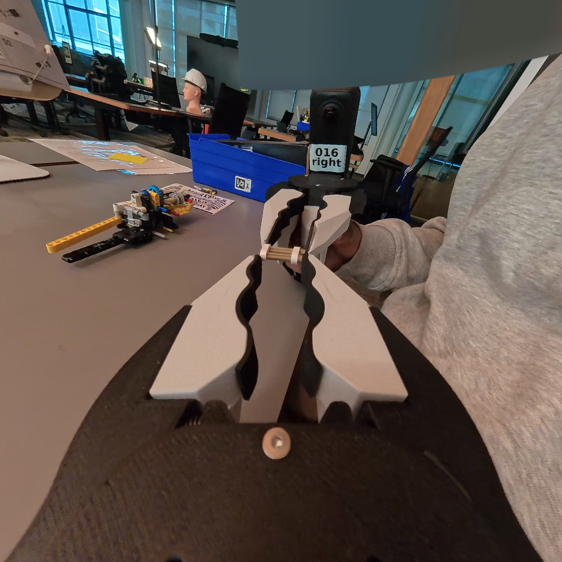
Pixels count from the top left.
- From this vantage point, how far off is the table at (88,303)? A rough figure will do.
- About 22 cm.
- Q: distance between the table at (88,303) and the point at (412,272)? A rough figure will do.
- About 37 cm.
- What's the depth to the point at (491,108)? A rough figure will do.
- About 57 cm.
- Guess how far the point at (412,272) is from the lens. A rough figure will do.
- About 32 cm.
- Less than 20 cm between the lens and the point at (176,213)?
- No.
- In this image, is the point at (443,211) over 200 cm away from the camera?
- Yes.
